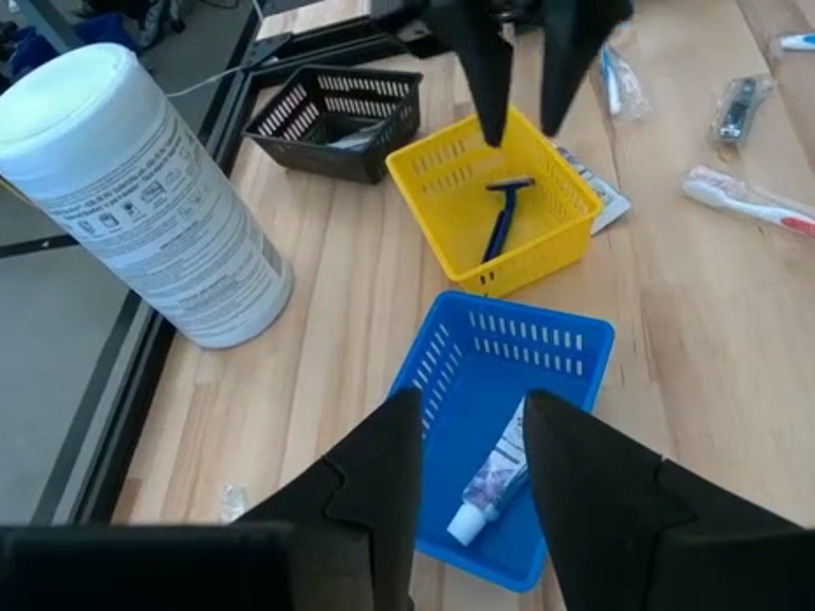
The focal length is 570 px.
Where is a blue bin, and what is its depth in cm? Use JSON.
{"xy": [461, 358], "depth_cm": 39.6}
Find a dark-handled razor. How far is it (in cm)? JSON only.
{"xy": [510, 200], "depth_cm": 45.8}
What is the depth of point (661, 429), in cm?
33.8
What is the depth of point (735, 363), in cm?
34.8
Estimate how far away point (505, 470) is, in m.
0.329
